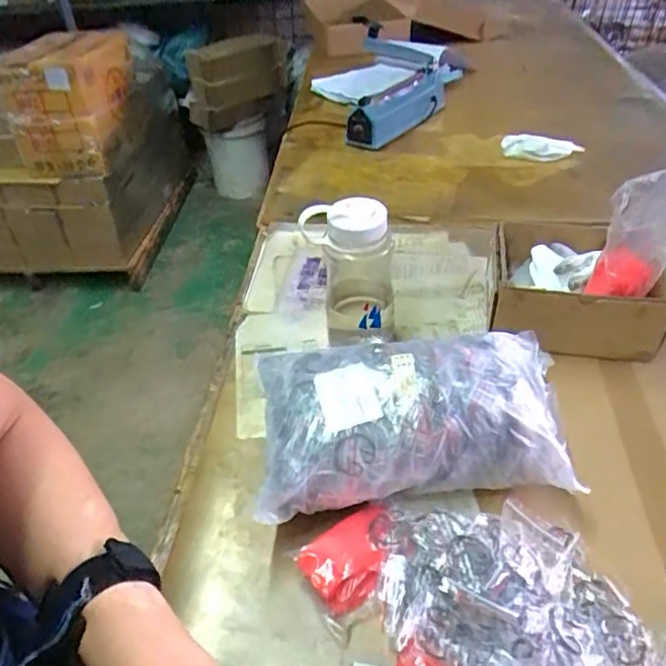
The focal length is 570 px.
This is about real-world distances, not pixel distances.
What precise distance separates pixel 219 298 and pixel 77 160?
667 mm

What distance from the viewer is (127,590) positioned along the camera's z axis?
1.025 ft

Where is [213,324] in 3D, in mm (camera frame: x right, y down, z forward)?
(-431, -31, 2048)

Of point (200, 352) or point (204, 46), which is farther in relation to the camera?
point (204, 46)

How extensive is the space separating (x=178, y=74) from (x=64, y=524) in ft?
8.35

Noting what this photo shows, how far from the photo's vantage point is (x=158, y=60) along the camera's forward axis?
259.9 cm

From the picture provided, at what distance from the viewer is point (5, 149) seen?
1.92 meters

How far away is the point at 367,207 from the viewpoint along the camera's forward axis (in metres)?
0.62

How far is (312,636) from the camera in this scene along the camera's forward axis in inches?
18.85

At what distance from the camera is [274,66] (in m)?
2.32

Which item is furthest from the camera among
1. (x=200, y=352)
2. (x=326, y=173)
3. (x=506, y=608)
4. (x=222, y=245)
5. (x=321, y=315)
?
(x=222, y=245)

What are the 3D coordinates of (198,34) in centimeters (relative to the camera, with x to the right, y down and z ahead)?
(-56.6, -125.7, 240.4)

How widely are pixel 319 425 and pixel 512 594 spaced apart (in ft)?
0.69

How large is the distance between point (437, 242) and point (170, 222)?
1854 millimetres

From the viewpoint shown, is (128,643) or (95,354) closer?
(128,643)

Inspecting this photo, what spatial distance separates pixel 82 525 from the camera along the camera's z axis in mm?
333

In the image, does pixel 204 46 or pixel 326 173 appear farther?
pixel 204 46

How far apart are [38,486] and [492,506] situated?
1.286ft

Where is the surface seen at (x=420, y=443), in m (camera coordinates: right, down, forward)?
(0.079, 0.099, 0.511)

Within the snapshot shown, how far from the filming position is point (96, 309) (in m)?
2.14

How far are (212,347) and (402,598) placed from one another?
164.6 cm

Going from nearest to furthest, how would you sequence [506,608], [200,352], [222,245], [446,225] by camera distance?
[506,608] → [446,225] → [200,352] → [222,245]

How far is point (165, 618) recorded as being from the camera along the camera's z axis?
31.4 cm
